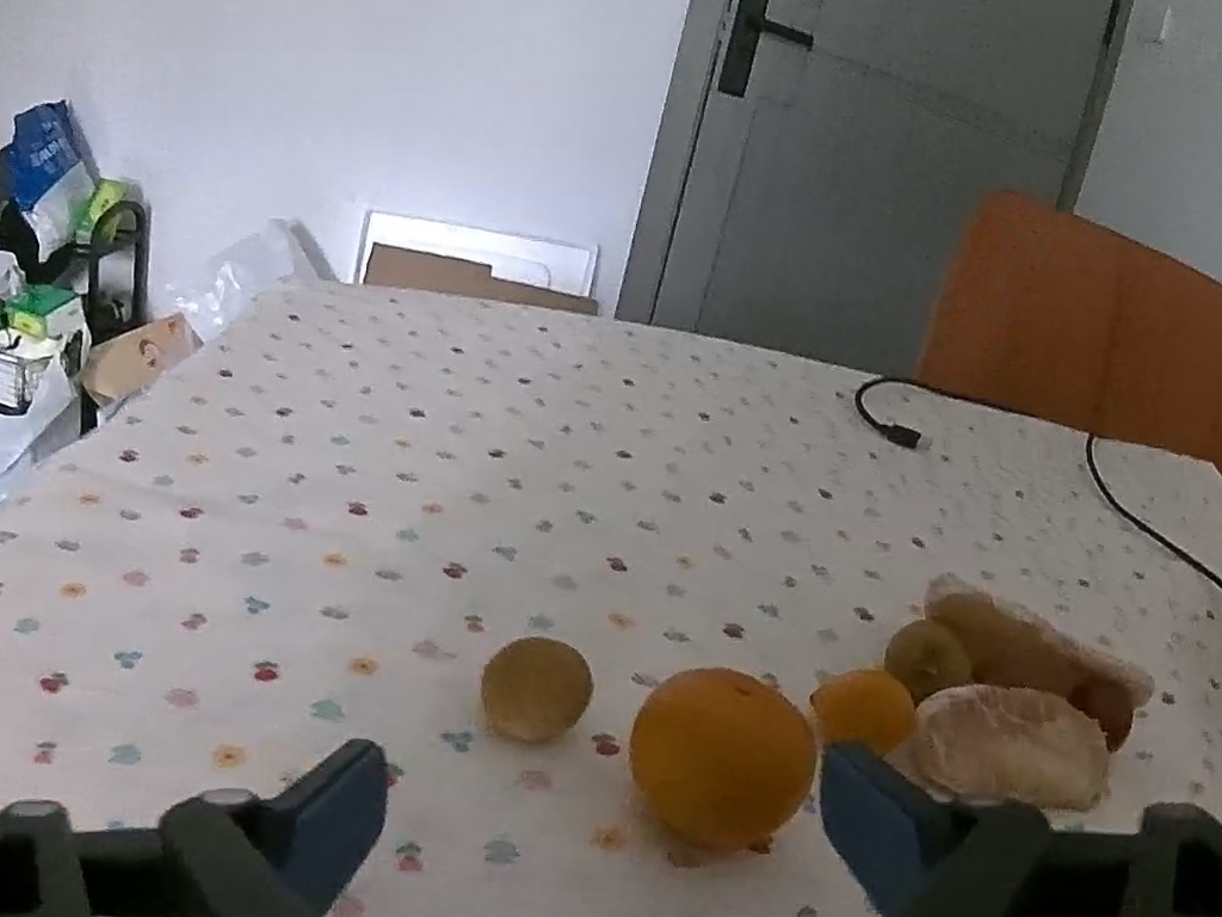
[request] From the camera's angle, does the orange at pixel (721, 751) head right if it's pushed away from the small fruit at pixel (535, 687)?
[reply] yes
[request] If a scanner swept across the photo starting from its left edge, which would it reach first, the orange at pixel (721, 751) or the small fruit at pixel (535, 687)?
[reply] the small fruit
